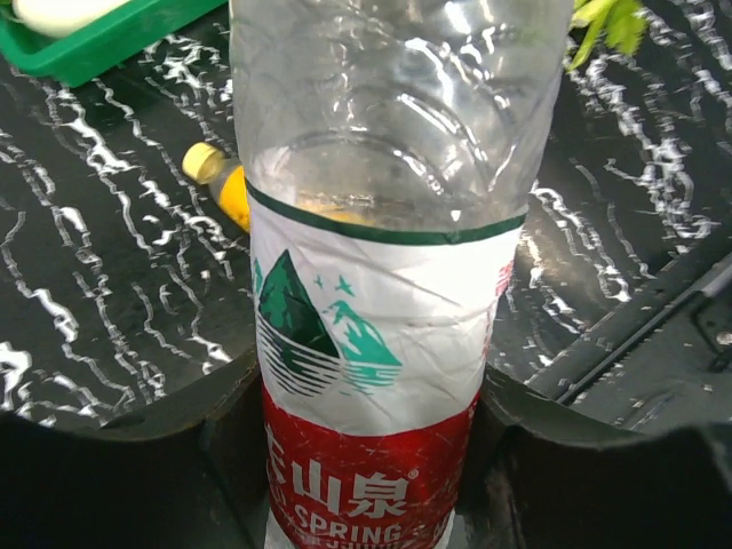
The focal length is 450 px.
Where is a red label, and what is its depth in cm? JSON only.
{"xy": [347, 492], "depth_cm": 8.4}
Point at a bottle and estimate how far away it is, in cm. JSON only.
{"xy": [397, 114], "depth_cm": 6.4}
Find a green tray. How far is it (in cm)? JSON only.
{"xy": [77, 57], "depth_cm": 34.4}
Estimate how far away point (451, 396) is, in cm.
8.0
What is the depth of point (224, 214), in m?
0.40
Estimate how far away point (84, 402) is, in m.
0.38
